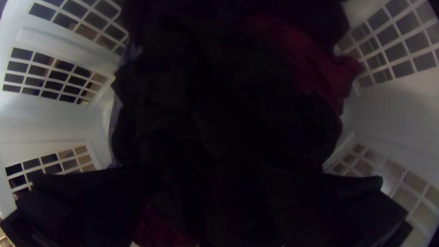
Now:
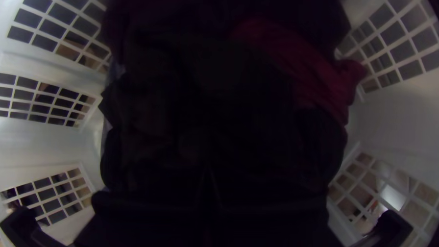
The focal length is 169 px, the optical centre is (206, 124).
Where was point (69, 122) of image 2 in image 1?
[80, 100]
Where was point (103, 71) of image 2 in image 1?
[118, 52]
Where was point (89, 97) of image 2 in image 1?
[102, 76]
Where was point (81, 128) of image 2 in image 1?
[91, 106]
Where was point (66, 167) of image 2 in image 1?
[73, 144]
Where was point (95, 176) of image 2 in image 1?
[101, 154]
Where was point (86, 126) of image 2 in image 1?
[96, 105]
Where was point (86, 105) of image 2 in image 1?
[98, 84]
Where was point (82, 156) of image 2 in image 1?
[90, 133]
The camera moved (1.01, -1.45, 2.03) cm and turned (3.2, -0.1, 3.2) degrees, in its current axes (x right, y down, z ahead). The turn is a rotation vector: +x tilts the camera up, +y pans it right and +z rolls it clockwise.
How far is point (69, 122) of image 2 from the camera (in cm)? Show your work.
Match in image 1: (80, 100)
Lens distortion: too large to triangulate
Estimated depth ≈ 24.0 cm
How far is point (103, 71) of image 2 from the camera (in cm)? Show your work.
Match in image 1: (118, 52)
Lens distortion: too large to triangulate
Estimated depth ≈ 21.8 cm
